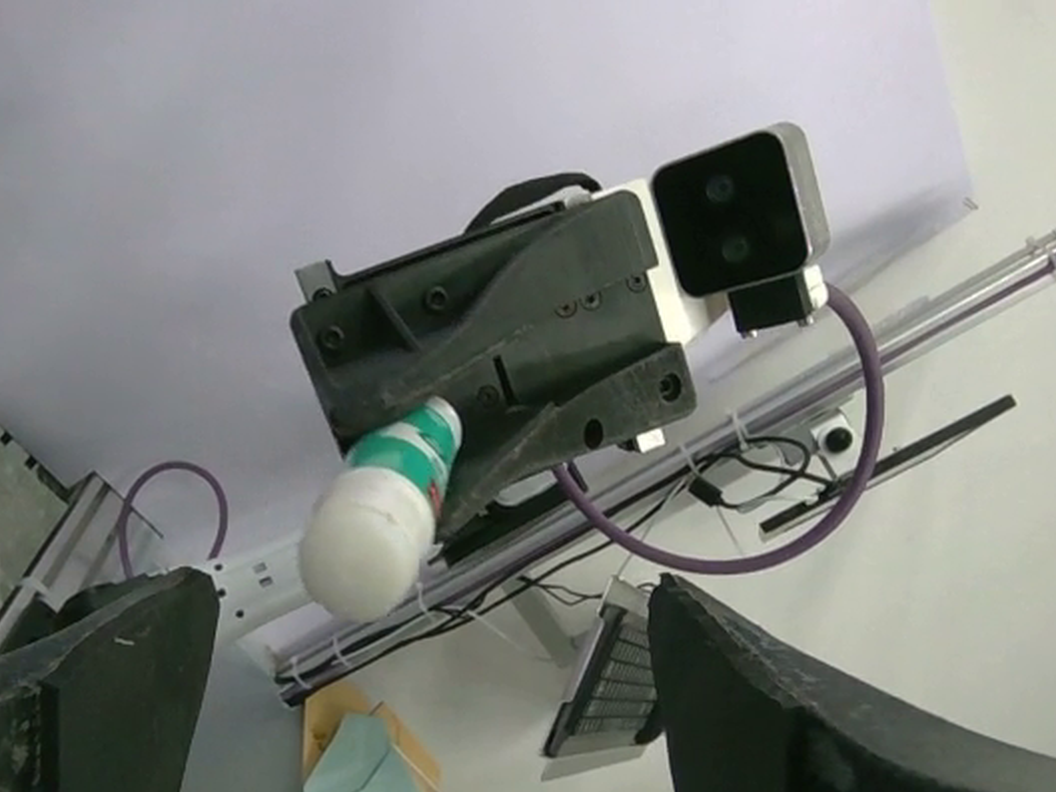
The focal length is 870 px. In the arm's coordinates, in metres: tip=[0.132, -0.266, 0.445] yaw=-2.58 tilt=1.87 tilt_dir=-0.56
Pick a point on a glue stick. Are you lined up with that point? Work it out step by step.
Glue stick: at (370, 529)
Where the gripper would land, going straight down: left of the image
Gap right in the image ≈ -0.021 m, after correcting for the viewing angle (in raw pixels, the point is right of the landing spot)
Gap up in the image ≈ -0.024 m
Image right, in the arm's axes = (cos(yaw), sin(yaw)) = (cos(-2.58), sin(-2.58)) = (-0.846, -0.533)
Image up, in the arm's axes = (-sin(yaw), cos(yaw)) = (0.533, -0.846)
Move = gap right * image right + gap up * image up = -0.021 * (-0.846, -0.533) + (-0.024) * (0.533, -0.846) = (0.005, 0.031) m
Target = tip + move = (0.132, -0.266) + (0.005, 0.031) = (0.137, -0.235) m
Distance to move = sqrt(0.005^2 + 0.031^2) = 0.031 m
Lined up (within 0.02 m)? 0.031 >= 0.02, so no
